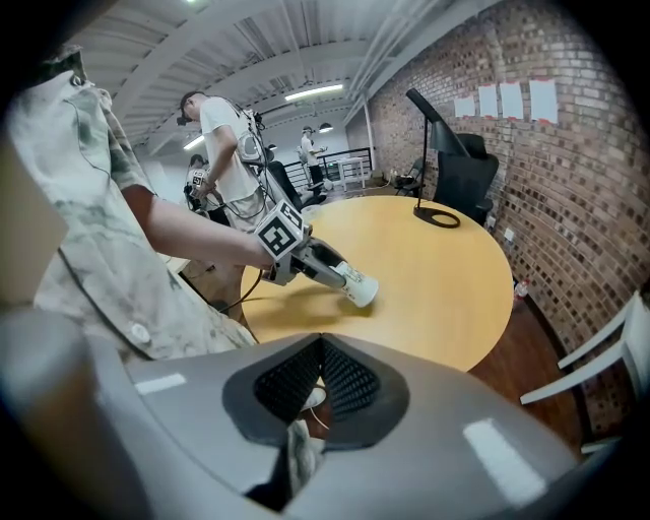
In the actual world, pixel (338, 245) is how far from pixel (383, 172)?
3709 mm
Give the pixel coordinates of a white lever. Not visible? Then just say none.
none
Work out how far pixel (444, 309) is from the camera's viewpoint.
271 mm
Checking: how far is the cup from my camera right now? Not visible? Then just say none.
296 mm
